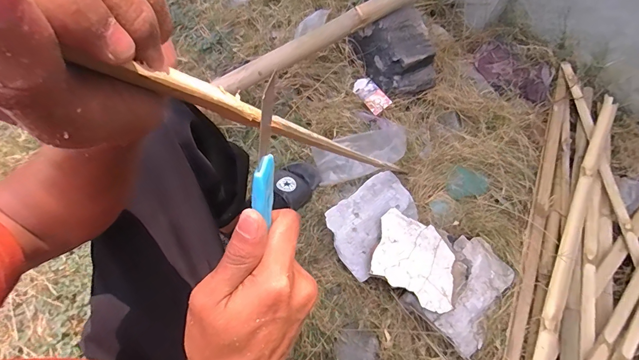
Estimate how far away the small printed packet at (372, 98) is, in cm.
85.0
